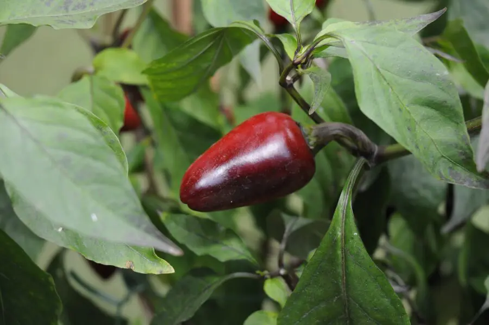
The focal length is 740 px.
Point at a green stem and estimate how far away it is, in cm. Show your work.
Pixel: (344, 139)
Edges: (312, 130), (377, 149)
Size in the image = sqrt((377 - 312)^2 + (149 - 130)^2) = 68 px
Actual size ≈ 2.0 cm
Distance from the camera = focal length * actual size / size in the image = 740 * 2.0 / 68 = 21.8 cm
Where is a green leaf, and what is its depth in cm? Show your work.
Pixel: (89, 243)
Edges: (1, 184), (171, 272)
Size in the image = sqrt((171 - 1)^2 + (272 - 184)^2) = 191 px
Actual size ≈ 5.1 cm
Distance from the camera = focal length * actual size / size in the image = 740 * 5.1 / 191 = 19.8 cm
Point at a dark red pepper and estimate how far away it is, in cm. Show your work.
Pixel: (249, 165)
Edges: (180, 198), (305, 140)
Size in the image = sqrt((305 - 180)^2 + (198 - 140)^2) = 138 px
Actual size ≈ 3.8 cm
Distance from the camera = focal length * actual size / size in the image = 740 * 3.8 / 138 = 20.4 cm
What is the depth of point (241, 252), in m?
0.248
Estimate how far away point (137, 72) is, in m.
0.272
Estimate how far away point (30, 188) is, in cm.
16.0
